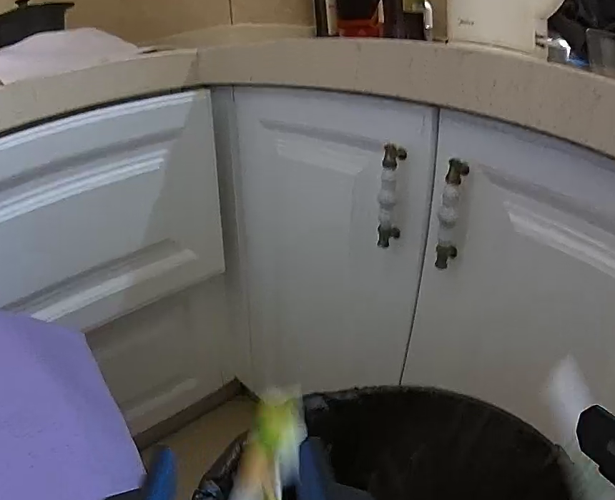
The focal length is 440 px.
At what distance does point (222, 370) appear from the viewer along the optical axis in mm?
888

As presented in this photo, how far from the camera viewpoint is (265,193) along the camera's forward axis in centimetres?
65.4

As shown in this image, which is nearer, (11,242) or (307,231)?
(11,242)

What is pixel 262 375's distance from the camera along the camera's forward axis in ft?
2.753

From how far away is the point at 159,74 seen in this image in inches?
22.80

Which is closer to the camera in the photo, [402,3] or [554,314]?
[554,314]

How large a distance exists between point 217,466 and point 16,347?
0.158 meters

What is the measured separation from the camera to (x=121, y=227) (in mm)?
578

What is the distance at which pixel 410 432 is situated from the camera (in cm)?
30.9

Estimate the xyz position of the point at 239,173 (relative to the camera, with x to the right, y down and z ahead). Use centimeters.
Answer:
(-10.3, -12.3, 68.4)

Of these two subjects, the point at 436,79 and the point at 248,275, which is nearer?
the point at 436,79

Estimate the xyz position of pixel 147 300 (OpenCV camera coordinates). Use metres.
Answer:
(-0.247, 0.073, 0.648)

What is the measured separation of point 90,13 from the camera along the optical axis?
0.940m

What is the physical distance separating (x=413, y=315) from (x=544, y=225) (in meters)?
0.209

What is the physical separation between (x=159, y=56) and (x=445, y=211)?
1.452ft

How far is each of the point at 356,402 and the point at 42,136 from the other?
46.3cm

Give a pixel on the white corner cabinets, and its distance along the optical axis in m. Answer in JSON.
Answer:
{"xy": [337, 240], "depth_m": 0.582}

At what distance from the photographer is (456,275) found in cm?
46.5

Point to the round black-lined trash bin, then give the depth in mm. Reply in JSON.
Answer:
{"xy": [458, 440], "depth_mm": 297}
